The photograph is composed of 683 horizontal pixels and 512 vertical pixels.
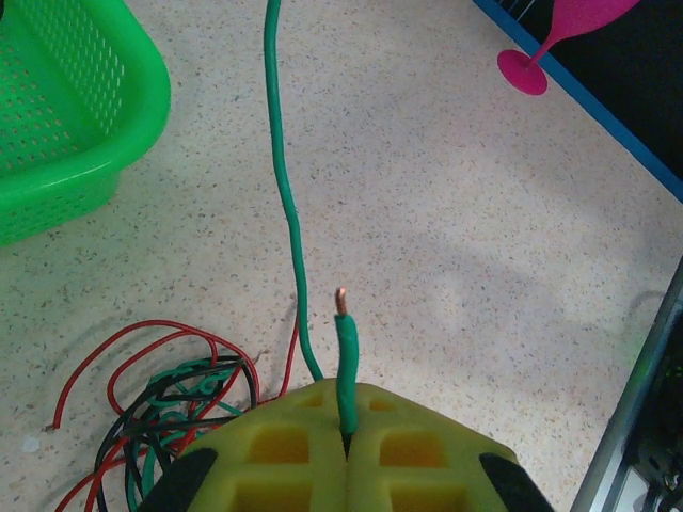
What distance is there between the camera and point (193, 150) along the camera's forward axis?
1.057ft

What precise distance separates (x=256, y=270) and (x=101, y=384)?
0.118 metres

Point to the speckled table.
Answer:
(459, 235)

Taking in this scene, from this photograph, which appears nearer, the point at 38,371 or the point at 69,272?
the point at 38,371

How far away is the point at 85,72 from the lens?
0.270 meters

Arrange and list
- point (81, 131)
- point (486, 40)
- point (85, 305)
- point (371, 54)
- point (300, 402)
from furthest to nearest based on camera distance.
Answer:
1. point (486, 40)
2. point (371, 54)
3. point (81, 131)
4. point (85, 305)
5. point (300, 402)

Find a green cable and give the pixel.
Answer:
[280,160]

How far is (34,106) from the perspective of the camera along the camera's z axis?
0.954ft

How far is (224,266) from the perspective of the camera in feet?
0.961

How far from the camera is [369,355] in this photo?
0.301 meters

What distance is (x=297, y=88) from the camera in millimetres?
385

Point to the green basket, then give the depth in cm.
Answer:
(64, 117), 29.3 cm

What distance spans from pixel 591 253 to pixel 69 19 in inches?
19.05

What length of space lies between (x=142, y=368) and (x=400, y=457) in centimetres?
22.3

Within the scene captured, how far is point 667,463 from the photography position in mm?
337

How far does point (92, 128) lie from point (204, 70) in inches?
4.44

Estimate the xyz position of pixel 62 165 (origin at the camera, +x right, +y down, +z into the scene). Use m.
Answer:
(-0.126, -0.040, 0.185)

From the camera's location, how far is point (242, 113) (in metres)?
0.353

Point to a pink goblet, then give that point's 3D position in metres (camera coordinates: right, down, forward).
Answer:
[524, 73], at (0.232, -0.231, 0.522)

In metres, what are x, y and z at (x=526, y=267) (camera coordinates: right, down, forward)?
(0.174, 0.011, 0.388)

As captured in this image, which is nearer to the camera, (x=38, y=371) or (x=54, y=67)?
(x=38, y=371)
